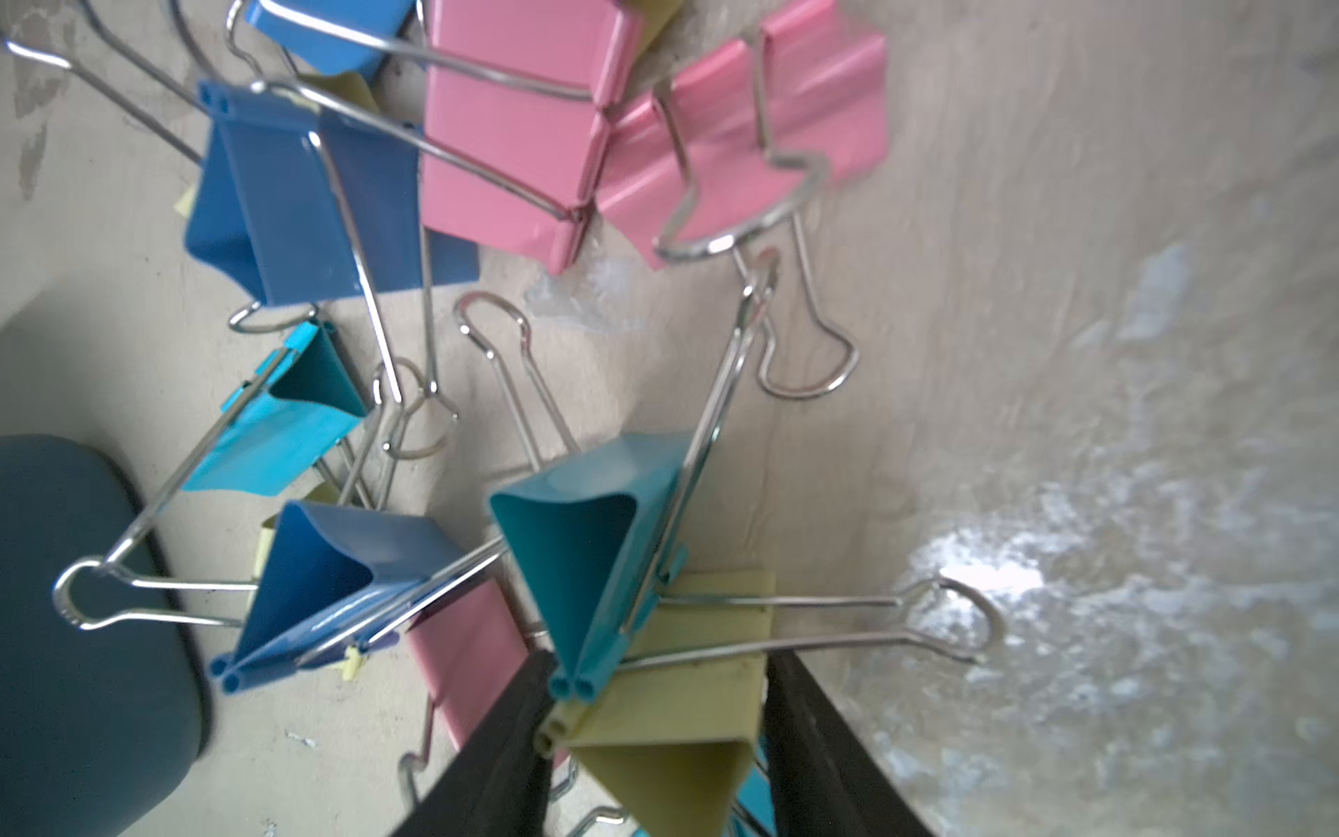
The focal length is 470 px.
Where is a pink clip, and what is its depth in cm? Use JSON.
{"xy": [569, 42], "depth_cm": 8.5}
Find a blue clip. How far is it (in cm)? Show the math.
Pixel: (309, 605)
Opposite edges: (276, 527), (346, 627)
Span in the image = √((346 - 276)² + (627 - 527)²) = 122 px
True span ≈ 2.3 cm
Depth = focal length × true span / span in the image = 470 × 2.3 / 122 = 8.9 cm
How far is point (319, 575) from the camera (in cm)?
10.0
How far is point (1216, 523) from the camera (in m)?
0.085
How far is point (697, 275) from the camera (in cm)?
10.9
